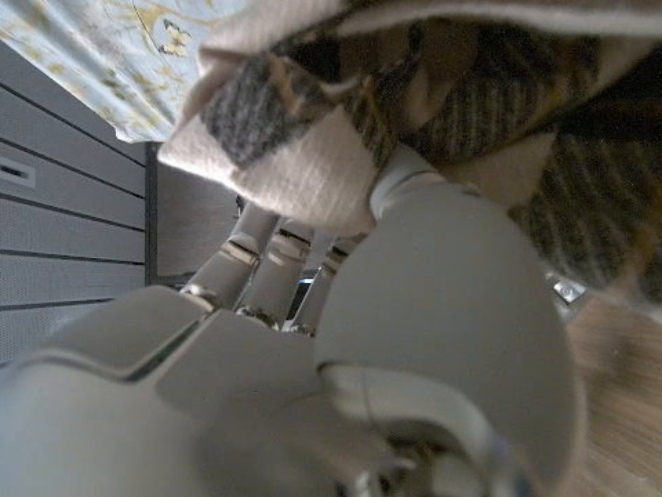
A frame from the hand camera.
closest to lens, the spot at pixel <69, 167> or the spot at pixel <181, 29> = spot at pixel <181, 29>
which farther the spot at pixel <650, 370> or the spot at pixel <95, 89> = spot at pixel <95, 89>
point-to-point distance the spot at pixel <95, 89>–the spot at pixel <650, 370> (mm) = 966
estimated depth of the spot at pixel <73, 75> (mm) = 630
